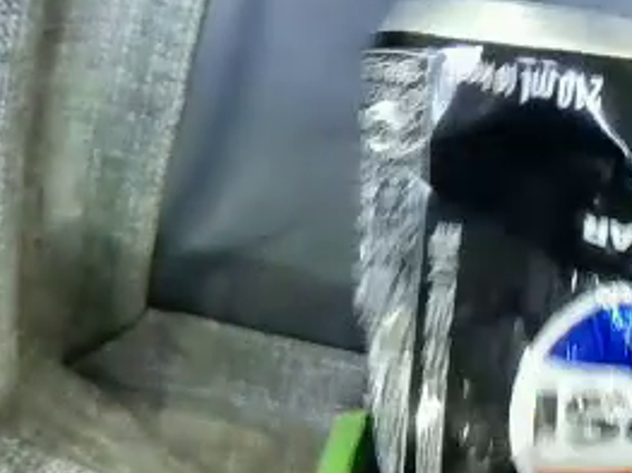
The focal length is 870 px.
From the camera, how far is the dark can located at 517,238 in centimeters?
11.2 centimeters
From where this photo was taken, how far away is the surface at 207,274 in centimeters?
26.5 centimeters
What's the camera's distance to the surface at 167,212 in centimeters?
25.7 centimeters
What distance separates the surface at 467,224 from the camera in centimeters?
11.3 centimeters
